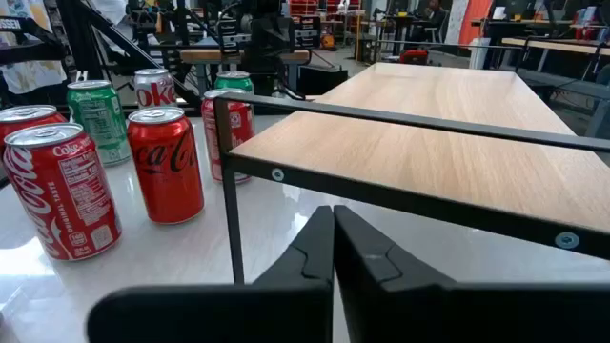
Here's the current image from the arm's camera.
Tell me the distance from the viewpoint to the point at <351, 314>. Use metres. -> Estimated at 0.080 m.
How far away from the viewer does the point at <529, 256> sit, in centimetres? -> It's roughly 30.9 cm from the lens.
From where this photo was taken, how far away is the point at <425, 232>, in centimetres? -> I'd say 34.4 cm.
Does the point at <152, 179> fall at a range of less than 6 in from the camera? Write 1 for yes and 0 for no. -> 0
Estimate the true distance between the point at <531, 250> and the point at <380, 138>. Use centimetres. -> roughly 24.9 cm
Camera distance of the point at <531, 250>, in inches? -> Somewhere near 12.5 in.
